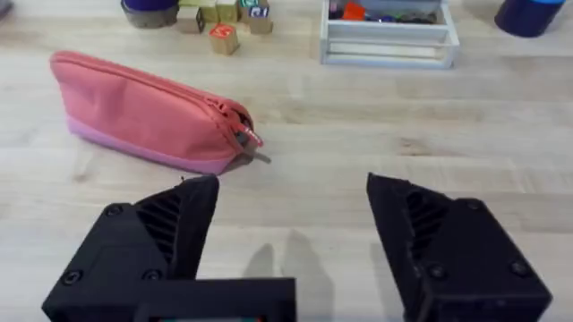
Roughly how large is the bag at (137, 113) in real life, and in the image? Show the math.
Actual span ≈ 22.1 cm
Opposite edges: (60, 89), (254, 150)
Span in pixels = √((254 − 60)² + (150 − 89)²) = 203 px
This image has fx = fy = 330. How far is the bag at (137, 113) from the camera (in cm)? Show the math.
Depth = focal length × actual span ÷ span in pixels = 330 × 22.1 ÷ 203 = 35.9 cm
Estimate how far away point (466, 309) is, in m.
0.099
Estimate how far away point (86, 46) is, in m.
0.502
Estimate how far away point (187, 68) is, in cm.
47.0
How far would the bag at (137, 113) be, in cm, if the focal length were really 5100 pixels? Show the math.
Depth = focal length × actual span ÷ span in pixels = 5100 × 22.1 ÷ 203 = 555.2 cm
